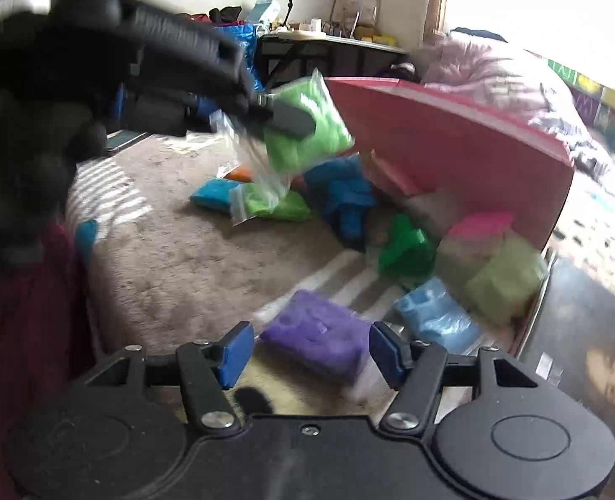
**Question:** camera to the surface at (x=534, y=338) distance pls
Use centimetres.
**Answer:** The depth is 13.9 centimetres.

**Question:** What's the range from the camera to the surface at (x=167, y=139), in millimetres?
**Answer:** I'd say 420 millimetres.

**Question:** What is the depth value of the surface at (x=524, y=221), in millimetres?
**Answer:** Looks like 215 millimetres.

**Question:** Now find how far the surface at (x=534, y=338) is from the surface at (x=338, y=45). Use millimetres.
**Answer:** I'd say 1683 millimetres.

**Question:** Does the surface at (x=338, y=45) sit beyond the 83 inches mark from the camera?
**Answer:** No

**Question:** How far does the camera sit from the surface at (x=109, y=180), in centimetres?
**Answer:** Maybe 32.0 centimetres.

